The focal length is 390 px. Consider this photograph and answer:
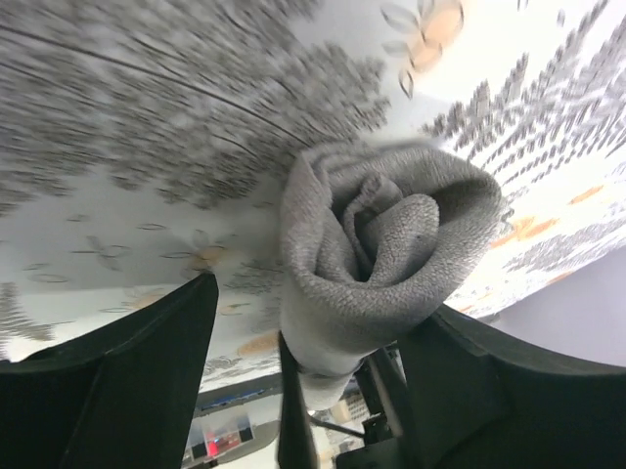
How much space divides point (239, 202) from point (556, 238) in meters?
0.299

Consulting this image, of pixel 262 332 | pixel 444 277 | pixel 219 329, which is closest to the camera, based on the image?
pixel 444 277

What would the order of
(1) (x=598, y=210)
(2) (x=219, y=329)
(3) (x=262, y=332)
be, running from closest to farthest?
1. (2) (x=219, y=329)
2. (3) (x=262, y=332)
3. (1) (x=598, y=210)

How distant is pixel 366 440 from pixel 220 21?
1.618 ft

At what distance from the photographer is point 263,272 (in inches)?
6.42

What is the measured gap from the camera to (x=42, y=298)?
0.120m

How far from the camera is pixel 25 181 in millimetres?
81

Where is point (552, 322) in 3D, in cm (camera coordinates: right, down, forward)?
(39.1, 13.4, 60.1)

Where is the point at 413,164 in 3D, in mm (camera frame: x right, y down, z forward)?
(32, -22, 114)

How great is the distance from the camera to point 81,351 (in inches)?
2.95

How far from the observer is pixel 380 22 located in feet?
0.257

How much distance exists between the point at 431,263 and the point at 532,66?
0.065 metres

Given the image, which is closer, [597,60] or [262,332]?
[597,60]

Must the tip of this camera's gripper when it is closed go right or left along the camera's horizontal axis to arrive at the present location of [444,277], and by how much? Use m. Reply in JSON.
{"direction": "right", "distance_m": 0.038}

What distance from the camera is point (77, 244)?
104mm

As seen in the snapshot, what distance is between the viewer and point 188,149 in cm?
8.9

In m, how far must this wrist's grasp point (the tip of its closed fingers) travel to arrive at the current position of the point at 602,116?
0.137

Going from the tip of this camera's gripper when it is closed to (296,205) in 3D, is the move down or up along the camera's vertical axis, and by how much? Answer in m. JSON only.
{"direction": "up", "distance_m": 0.027}

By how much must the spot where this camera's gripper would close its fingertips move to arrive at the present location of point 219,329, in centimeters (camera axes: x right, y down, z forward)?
(-4.5, 3.1, 5.7)

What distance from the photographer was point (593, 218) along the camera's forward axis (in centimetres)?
29.7

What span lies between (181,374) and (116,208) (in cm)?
5.0

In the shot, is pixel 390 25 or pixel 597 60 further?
pixel 597 60

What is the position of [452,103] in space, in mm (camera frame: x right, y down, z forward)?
(42, -39, 110)

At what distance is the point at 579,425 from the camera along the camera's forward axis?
0.052m

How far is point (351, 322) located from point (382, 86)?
0.200 feet

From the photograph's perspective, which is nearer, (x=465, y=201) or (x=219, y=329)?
(x=465, y=201)

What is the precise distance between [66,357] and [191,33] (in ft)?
0.207
